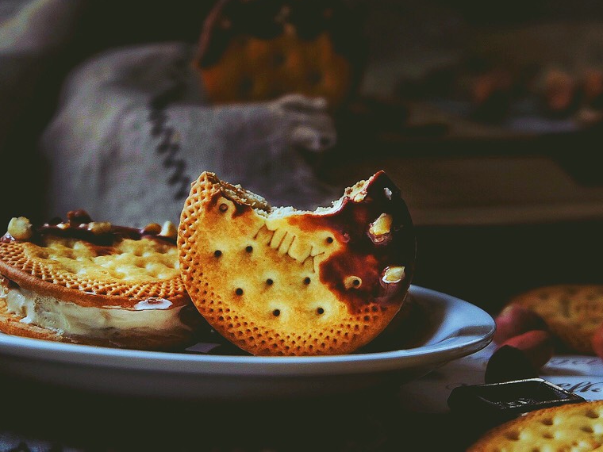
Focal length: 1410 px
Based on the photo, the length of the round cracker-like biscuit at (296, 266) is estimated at 6.3 cm.
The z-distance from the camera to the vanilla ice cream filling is 38.4 cm.
